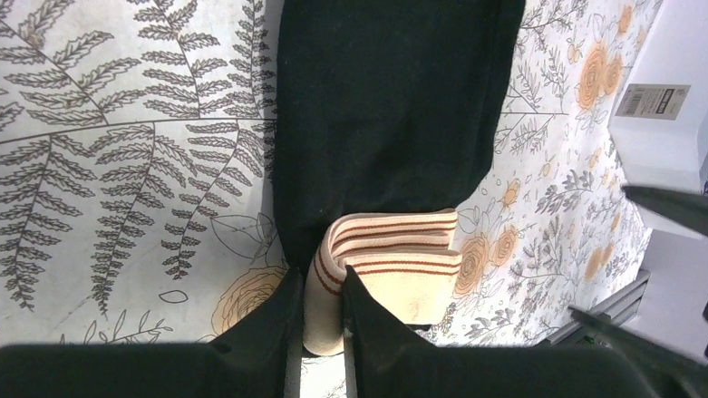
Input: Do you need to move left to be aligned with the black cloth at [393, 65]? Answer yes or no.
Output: No.
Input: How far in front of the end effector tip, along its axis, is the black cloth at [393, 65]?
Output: About 2.1in.
